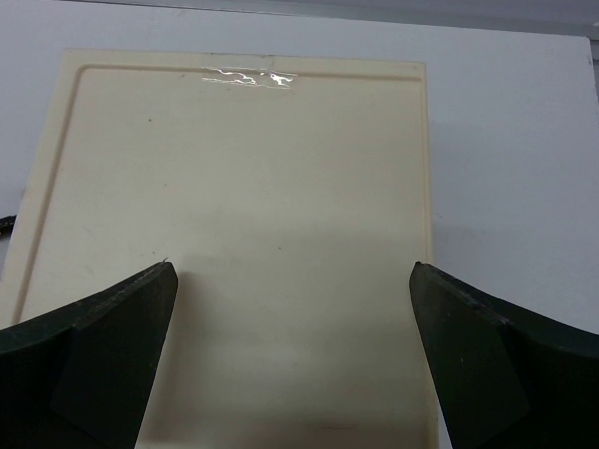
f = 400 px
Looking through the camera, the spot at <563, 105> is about 0.44 metres away.
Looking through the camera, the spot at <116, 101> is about 0.17 metres away.
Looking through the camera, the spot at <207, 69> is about 0.18 metres away.
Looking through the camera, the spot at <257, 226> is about 0.17 metres away.
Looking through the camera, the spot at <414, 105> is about 0.17 metres away.
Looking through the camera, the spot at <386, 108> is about 0.17 metres away.
